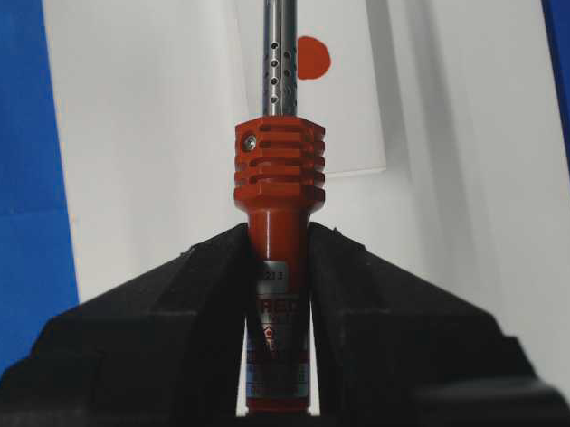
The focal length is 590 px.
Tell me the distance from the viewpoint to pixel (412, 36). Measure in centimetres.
27.1 cm
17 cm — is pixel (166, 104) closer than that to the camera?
No
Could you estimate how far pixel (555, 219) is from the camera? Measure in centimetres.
26.2 cm
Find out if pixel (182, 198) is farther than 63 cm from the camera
No
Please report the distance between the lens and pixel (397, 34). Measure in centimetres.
27.0 cm
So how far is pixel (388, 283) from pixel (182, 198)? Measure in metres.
0.175 m
